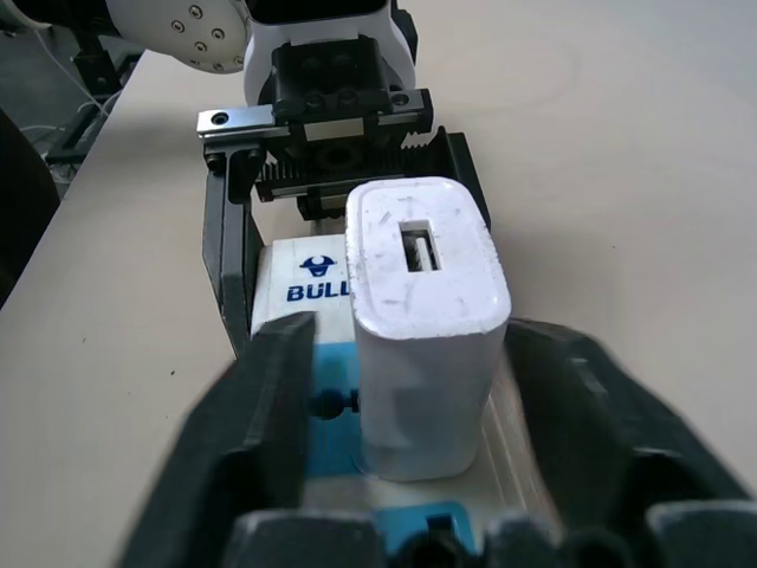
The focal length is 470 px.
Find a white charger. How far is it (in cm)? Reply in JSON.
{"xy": [427, 321], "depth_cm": 8.1}
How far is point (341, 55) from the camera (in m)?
0.155
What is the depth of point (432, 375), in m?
0.086
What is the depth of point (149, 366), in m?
0.156
